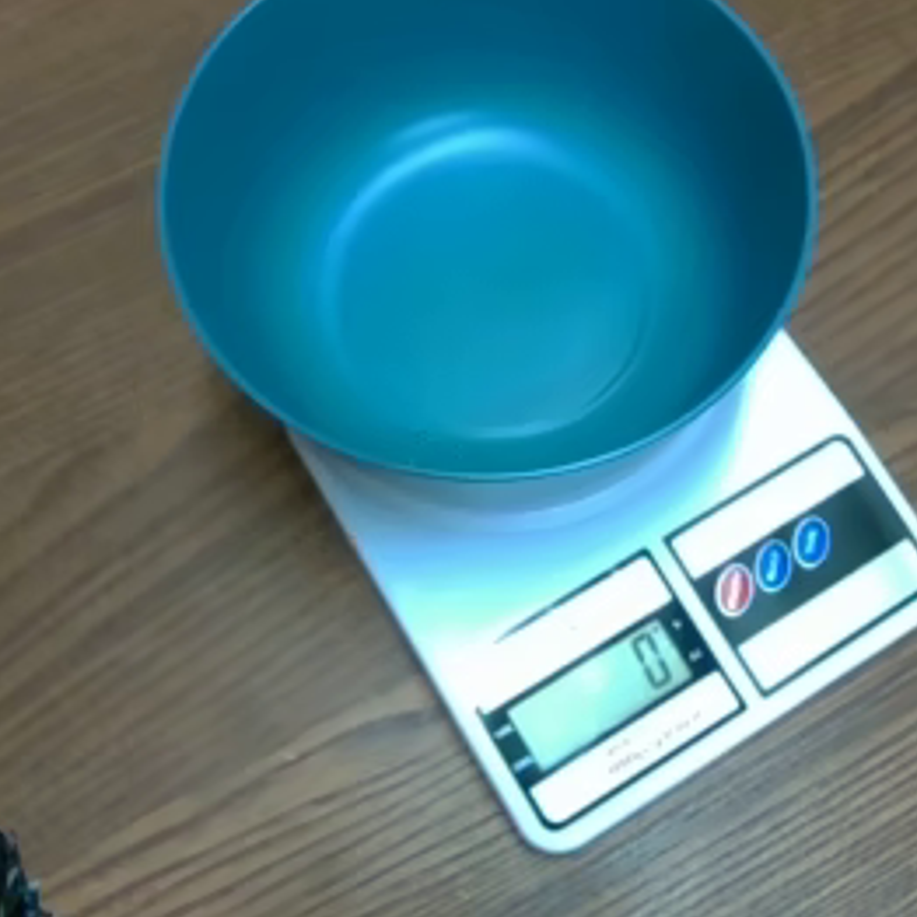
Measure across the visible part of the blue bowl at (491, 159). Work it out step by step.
Real size ≈ 16.6 cm
Edge pixels: (162, 199), (813, 199)
Apparent size = 813 - 162 = 651 px
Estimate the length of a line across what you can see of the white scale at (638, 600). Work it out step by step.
Real size ≈ 15.1 cm
Edge pixels: (419, 656), (841, 407)
Apparent size = sqrt((841 - 419)^2 + (656 - 407)^2) = 490 px
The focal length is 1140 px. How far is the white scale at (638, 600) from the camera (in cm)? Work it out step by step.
Distance = focal length * real size / apparent size = 1140 * 15.1 / 490 = 35.1 cm
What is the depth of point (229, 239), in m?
0.311
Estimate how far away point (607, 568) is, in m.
0.339
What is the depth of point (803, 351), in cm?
39.0
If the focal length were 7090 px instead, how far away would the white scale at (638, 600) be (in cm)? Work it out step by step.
Distance = focal length * real size / apparent size = 7090 * 15.1 / 490 = 218.5 cm
